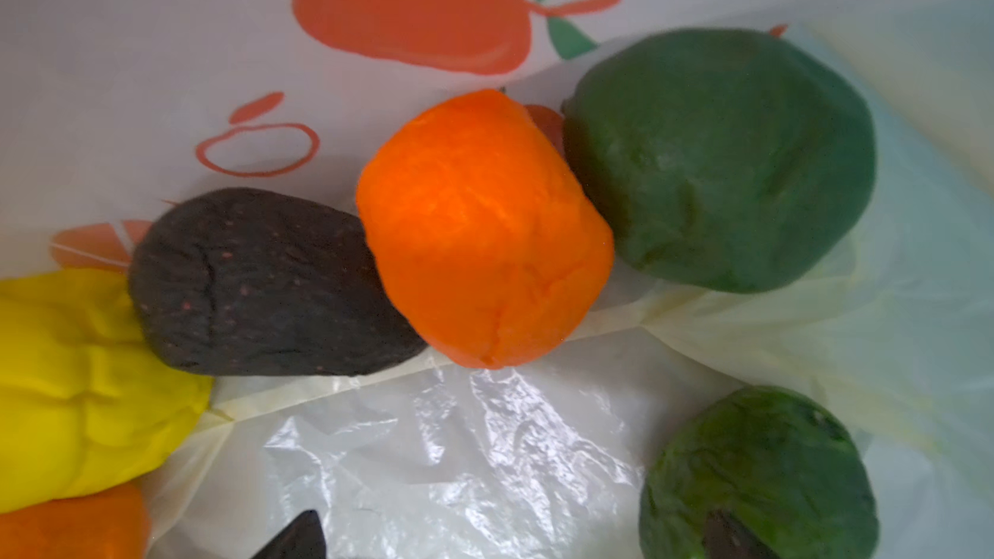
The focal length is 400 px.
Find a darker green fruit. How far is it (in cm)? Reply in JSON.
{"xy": [721, 160], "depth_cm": 9.5}
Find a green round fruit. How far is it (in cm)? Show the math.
Position in the image: (765, 499)
Endpoints: (642, 551), (866, 473)
Size in the image = √((866 - 642)² + (551 - 473)²) = 237 px
Physical size ≈ 7.2 cm
Depth = focal length × physical size / size in the image = 400 × 7.2 / 237 = 12.2 cm
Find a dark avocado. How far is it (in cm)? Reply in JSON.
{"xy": [263, 284], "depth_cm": 11.3}
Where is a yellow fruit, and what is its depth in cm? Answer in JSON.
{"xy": [60, 389], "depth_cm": 10.9}
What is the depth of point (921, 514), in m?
0.16
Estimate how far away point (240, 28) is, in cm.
15.2
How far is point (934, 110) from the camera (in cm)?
14.7
